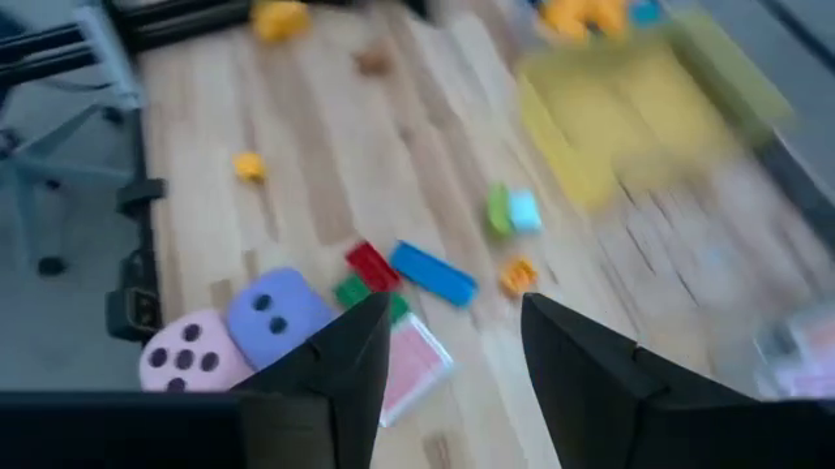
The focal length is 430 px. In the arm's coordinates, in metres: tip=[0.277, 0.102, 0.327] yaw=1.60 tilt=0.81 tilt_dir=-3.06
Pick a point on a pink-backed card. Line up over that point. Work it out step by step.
Pink-backed card: at (419, 357)
Going straight down, the gripper lands at: (450, 403)
Error right in the picture ~ -0.030 m
Error up in the picture ~ 0.043 m
Picture right, in the arm's axes = (cos(yaw), sin(yaw)) = (cos(1.60), sin(1.60)) = (-0.029, 1.000)
Picture up, in the arm's axes = (-sin(yaw), cos(yaw)) = (-1.000, -0.029)
Move = error right * picture right + error up * picture up = -0.030 * (-0.029, 1.000) + 0.043 * (-1.000, -0.029) = (-0.042, -0.031) m
Target = tip + move = (0.277, 0.102) + (-0.042, -0.031) = (0.235, 0.071) m
Length of the move = sqrt((-0.042)**2 + (-0.031)**2) = 0.052 m
Lined up already (within 0.02 m)? 0.052 >= 0.02, so no
